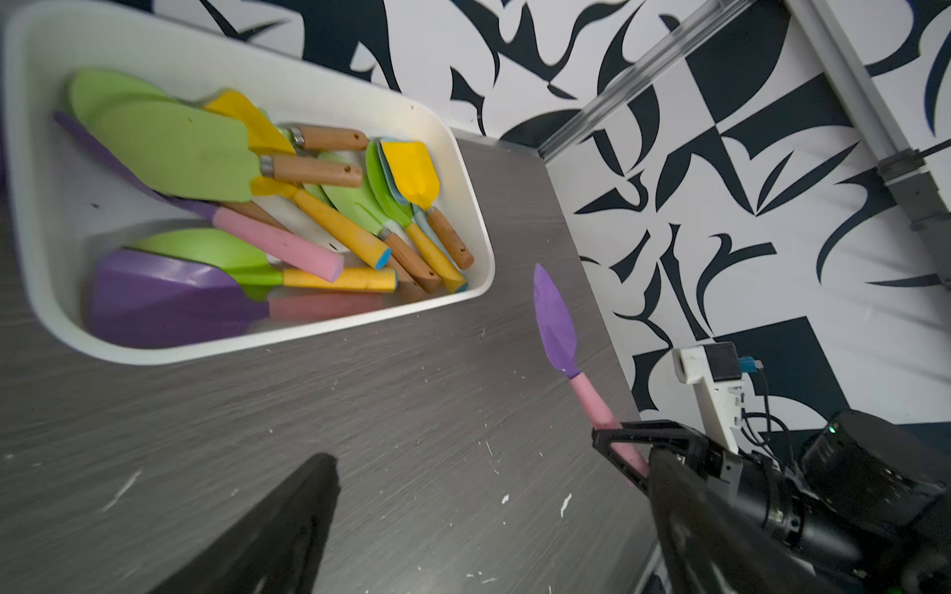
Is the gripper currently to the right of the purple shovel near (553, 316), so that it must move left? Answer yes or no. no
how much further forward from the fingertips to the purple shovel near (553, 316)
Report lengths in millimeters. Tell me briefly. I'd say 215 millimeters.
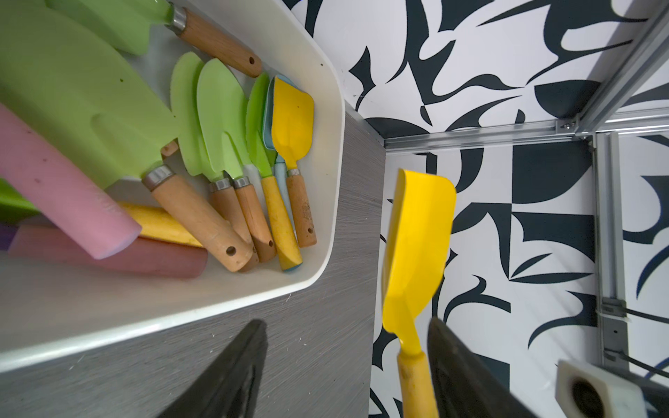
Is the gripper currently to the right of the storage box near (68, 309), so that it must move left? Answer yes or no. yes
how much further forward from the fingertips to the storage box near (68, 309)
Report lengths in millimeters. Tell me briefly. I'd say 19 millimeters.
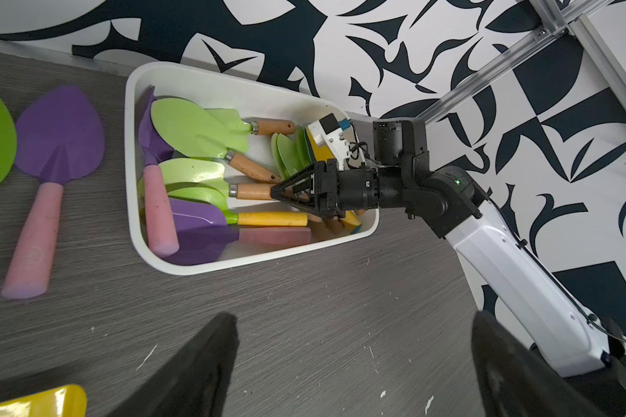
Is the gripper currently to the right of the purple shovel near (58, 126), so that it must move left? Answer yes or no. yes
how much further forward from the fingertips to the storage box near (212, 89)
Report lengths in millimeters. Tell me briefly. I'd say 351 millimeters.
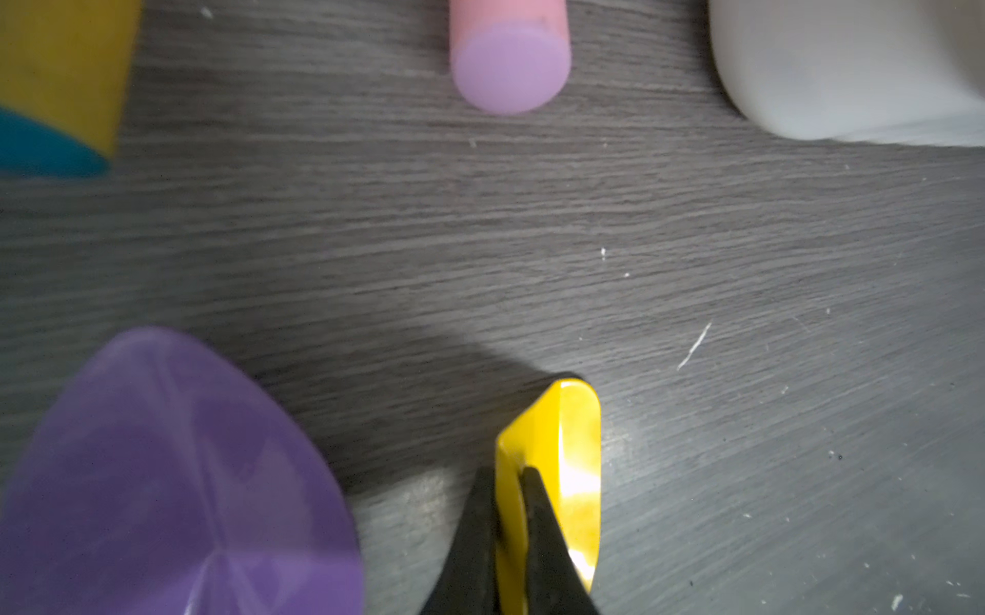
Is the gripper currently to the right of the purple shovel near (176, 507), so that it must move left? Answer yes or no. yes
